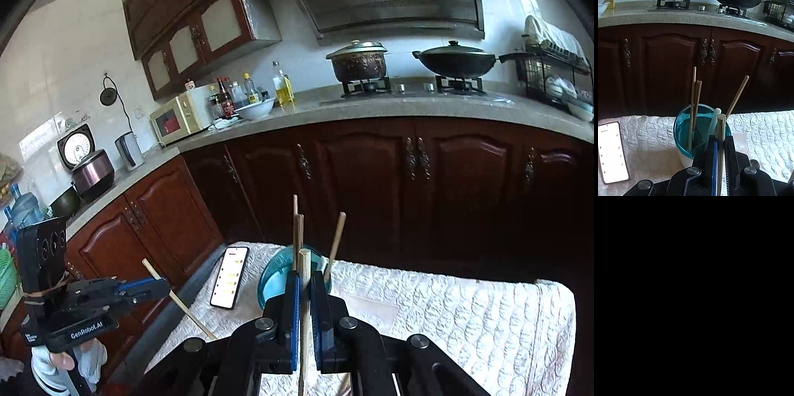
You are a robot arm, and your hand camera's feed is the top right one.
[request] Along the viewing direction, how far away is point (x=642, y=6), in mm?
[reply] About 826 millimeters
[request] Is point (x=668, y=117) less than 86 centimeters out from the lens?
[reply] Yes
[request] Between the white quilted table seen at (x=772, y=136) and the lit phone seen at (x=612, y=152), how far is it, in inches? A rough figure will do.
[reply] About 18 inches
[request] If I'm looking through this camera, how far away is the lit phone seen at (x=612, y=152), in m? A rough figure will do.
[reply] About 0.33 meters
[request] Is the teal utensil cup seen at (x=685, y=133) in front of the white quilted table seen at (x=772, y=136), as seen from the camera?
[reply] Yes
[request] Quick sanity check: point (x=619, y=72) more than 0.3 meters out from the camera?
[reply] Yes
